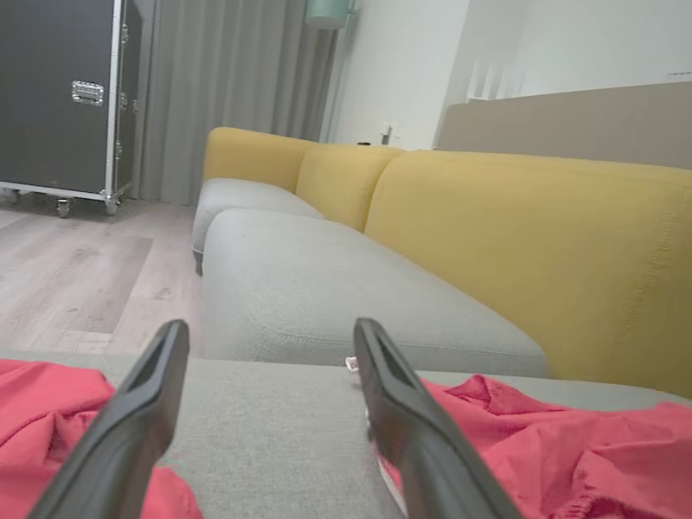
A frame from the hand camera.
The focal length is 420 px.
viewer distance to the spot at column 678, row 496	0.30m
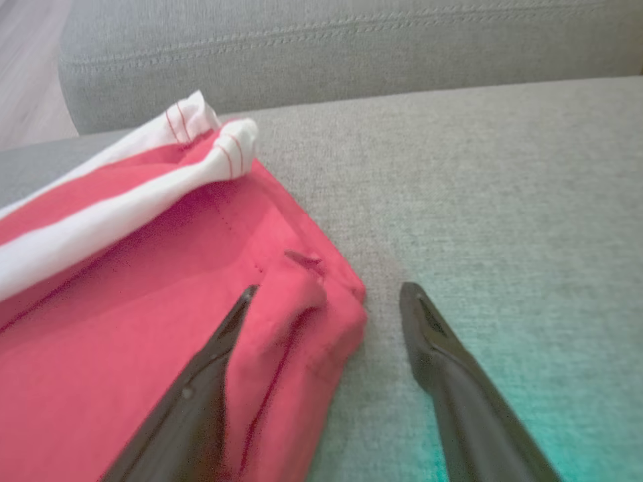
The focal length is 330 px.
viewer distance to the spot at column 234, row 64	0.28m
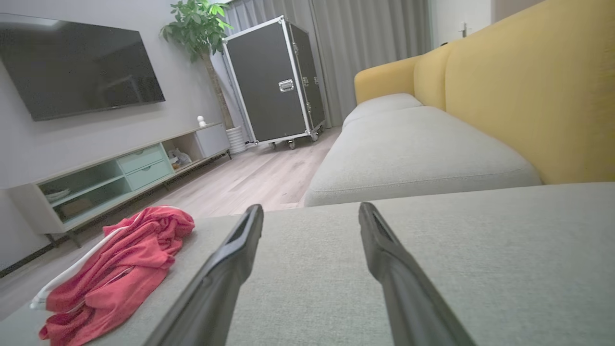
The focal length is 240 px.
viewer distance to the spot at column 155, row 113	2.51m
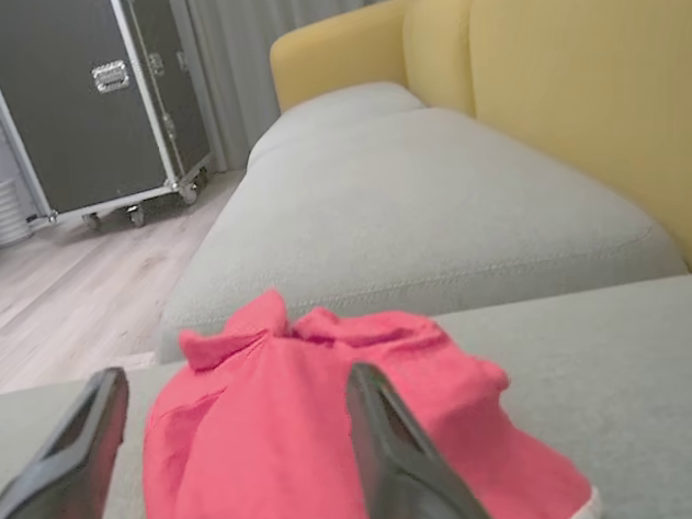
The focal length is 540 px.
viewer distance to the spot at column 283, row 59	2.63m
